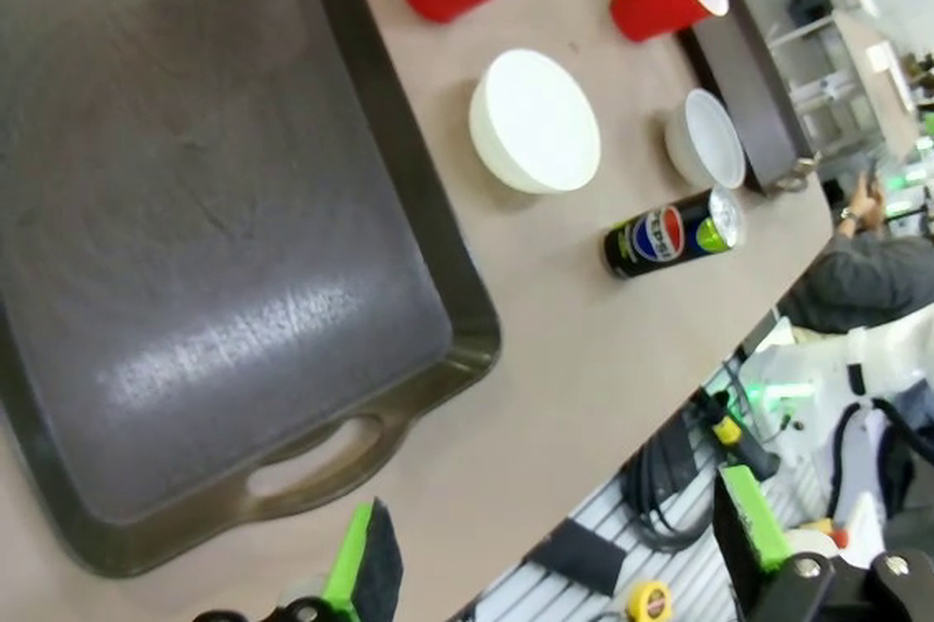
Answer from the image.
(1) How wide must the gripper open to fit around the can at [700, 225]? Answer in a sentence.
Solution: It measures about 4.5 centimetres.
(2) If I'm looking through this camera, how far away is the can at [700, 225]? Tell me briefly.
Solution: Estimated at 43.0 centimetres.
